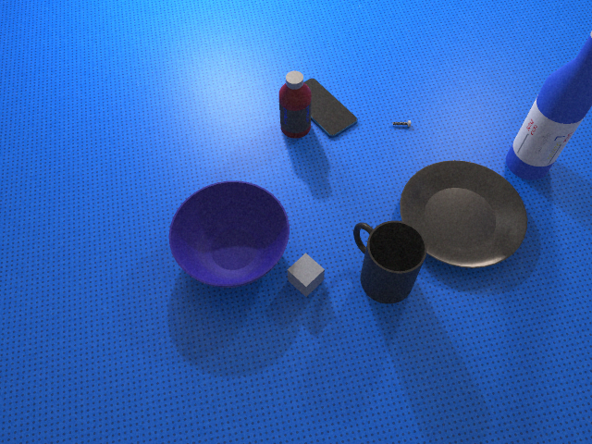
[request] Distance of the mug @ (392, 254) relative to the spot at pixel (209, 122)? A rough figure will do. Tell me briefly.
[reply] About 43 centimeters, straight-line.
[request] Distance of the spot at pixel (563, 38) relative to the bottle @ (295, 106)? A rough figure will do. Tell me briefly.
[reply] About 62 centimeters, straight-line.
[request] Distance of the cube @ (305, 275) relative to the phone @ (328, 110)? A rough figure will do. Tell me briefly.
[reply] About 36 centimeters, straight-line.
[request] Distance of the spot at pixel (363, 269) relative to the spot at pixel (500, 200)? A rough figure will do. Tell me briefly.
[reply] About 29 centimeters, straight-line.
